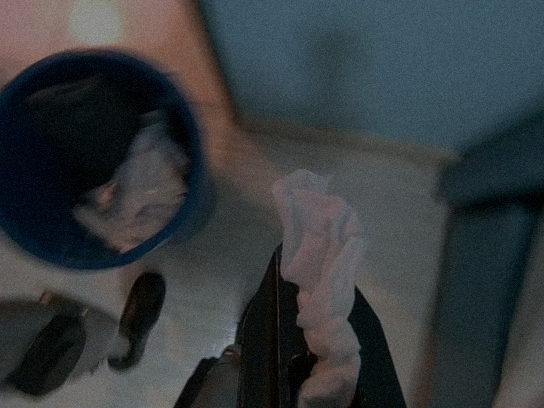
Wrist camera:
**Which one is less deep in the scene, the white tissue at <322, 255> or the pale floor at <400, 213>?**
white tissue

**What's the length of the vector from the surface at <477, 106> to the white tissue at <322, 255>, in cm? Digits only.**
51.7

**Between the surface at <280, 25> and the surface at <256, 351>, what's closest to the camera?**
surface at <256, 351>

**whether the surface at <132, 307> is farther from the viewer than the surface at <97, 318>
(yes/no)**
Yes.

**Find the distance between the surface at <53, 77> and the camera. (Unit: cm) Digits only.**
48.9

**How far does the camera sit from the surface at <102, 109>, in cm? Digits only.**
50.3

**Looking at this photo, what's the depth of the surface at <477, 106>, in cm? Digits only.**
48.4

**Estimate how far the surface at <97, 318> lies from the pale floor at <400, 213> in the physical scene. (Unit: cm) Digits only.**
56.1

